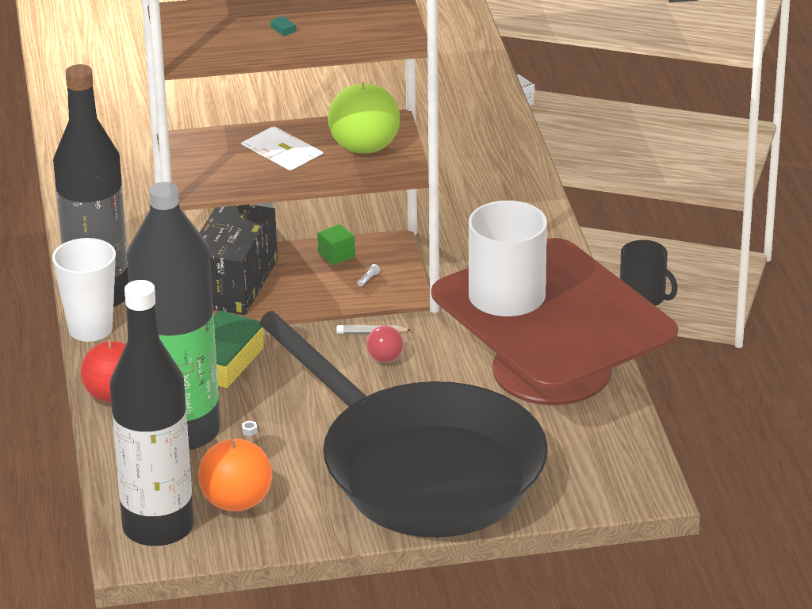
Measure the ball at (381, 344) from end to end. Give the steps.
Real size ≈ 4.1 cm
Endpoints: (366, 344), (403, 344)
Size in the image = 403 - 366 = 37 px
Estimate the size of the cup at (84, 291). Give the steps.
Real size ≈ 11.9 cm
Endpoints: (84, 238), (84, 341)
Size in the image = 341 - 238 = 103 px
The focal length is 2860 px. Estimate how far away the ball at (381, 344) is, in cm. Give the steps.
Depth = focal length · real size / size in the image = 2860 · 4.1 / 37 = 316.9 cm
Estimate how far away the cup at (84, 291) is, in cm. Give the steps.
Depth = focal length · real size / size in the image = 2860 · 11.9 / 103 = 330.4 cm
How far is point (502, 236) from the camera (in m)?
3.218
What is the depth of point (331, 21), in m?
3.208
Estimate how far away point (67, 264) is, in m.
3.292
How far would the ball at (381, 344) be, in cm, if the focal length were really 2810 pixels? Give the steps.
Depth = focal length · real size / size in the image = 2810 · 4.1 / 37 = 311.4 cm
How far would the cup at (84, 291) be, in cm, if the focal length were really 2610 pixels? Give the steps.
Depth = focal length · real size / size in the image = 2610 · 11.9 / 103 = 301.5 cm
